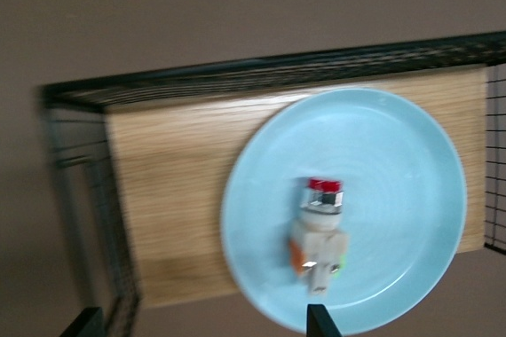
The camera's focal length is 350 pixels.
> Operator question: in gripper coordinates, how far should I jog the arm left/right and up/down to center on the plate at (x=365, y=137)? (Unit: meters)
right: 0.115 meters and up: 0.088 meters
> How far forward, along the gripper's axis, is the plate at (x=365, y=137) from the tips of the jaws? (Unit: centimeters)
approx. 10.7 centimeters
